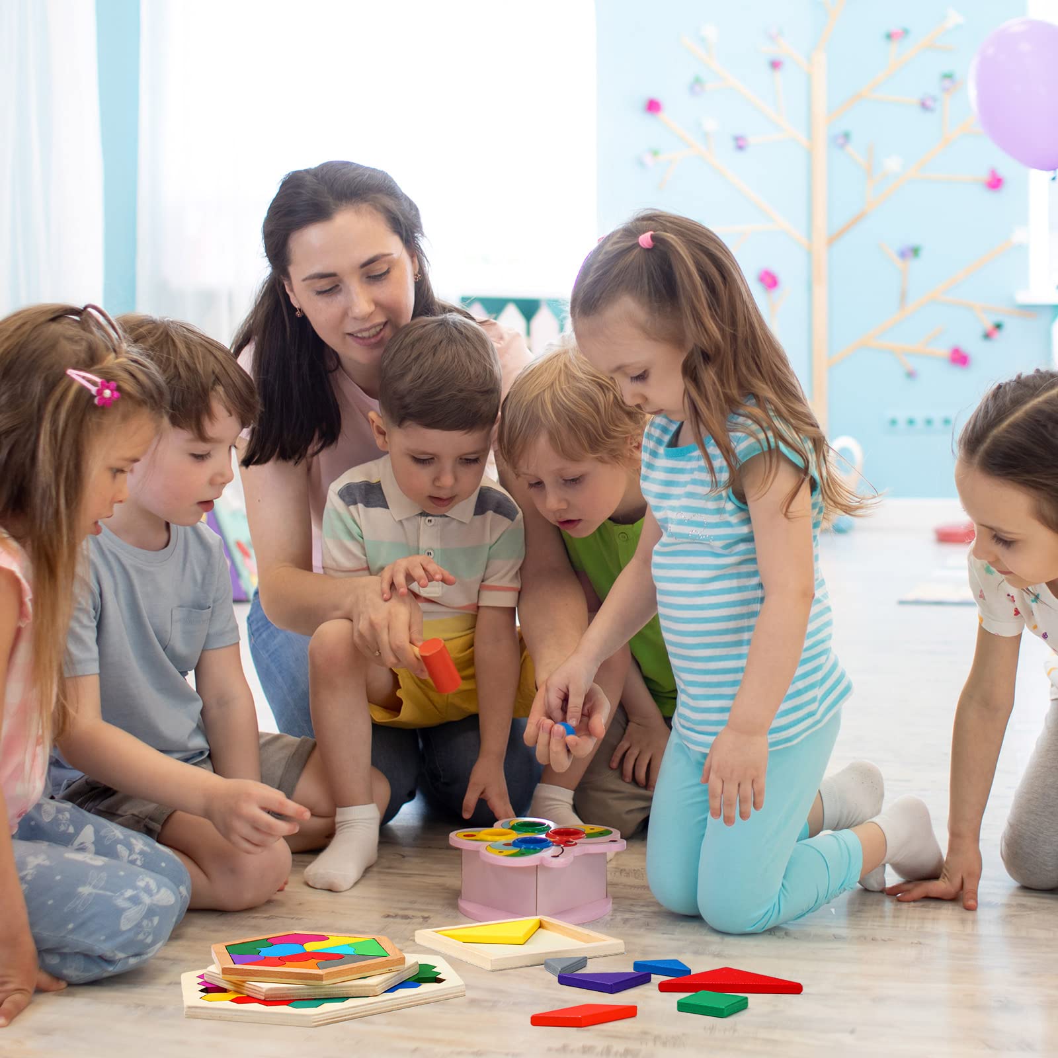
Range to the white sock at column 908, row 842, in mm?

2292 millimeters

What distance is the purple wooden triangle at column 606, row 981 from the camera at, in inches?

79 inches

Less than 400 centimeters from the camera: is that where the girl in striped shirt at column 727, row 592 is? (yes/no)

yes

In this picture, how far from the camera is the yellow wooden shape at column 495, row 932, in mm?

2131 millimeters

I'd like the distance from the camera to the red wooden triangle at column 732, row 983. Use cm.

199 centimeters

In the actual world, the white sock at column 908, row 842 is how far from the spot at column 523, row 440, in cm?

70 centimeters

